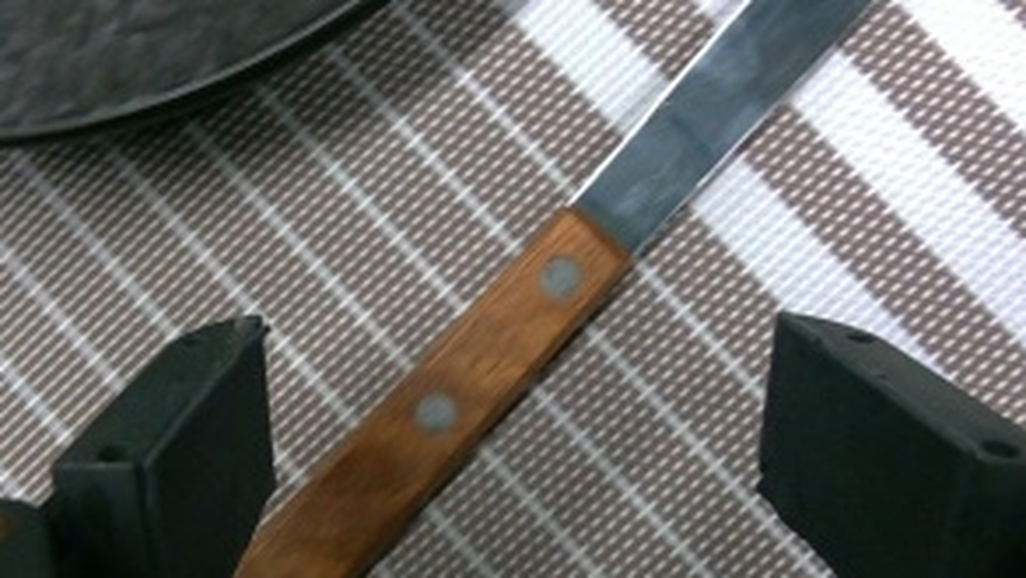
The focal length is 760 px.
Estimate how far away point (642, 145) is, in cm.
12.5
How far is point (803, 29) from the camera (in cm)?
12.4
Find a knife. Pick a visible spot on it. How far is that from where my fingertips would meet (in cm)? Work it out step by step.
Where the fingertips would meet: at (523, 359), depth: about 11.4 cm
Knife: at (341, 520), depth: about 12.8 cm
Ahead = object depth - fingertip depth = 12.8 - 11.4 = 1.4 cm
Right of the fingertips: about -2.9 cm
Down from the fingertips: about 2.8 cm
Total distance = sqrt(ahead^2 + right^2 + down^2) = sqrt(1.4^2 + (-2.9)^2 + 2.8^2) = 4.3 cm
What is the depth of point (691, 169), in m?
0.125
